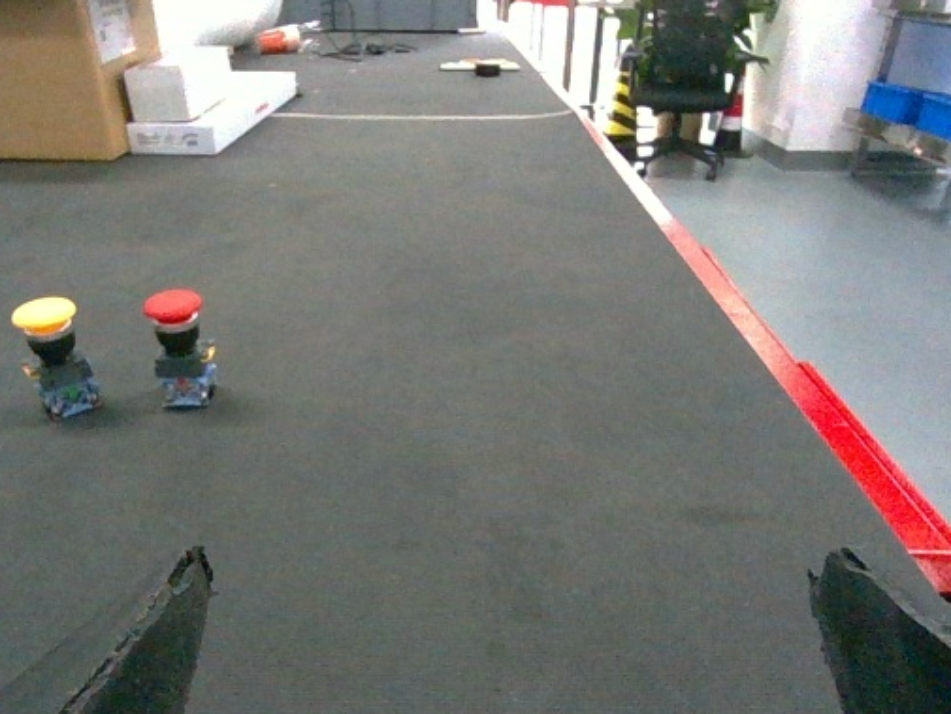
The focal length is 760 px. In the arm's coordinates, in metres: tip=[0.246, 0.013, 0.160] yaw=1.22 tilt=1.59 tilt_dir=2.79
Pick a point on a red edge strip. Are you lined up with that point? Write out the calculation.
Red edge strip: at (929, 539)
Where the gripper would land if lowered vertically: below the picture
Offset right in the picture: about 0.269 m
Offset up in the picture: about 0.265 m
Picture right, in the arm's axes = (cos(yaw), sin(yaw)) = (cos(1.22), sin(1.22)) = (0.344, 0.939)
Picture up, in the arm's axes = (-sin(yaw), cos(yaw)) = (-0.939, 0.344)
Move = offset right * picture right + offset up * picture up = 0.269 * (0.344, 0.939) + 0.265 * (-0.939, 0.344) = (-0.156, 0.344) m
Goal = tip + move = (0.246, 0.013) + (-0.156, 0.344) = (0.090, 0.357) m
Length of the move = sqrt((-0.156)^2 + 0.344^2) = 0.378 m
Lined up (within 0.02 m)? 0.378 >= 0.02, so no
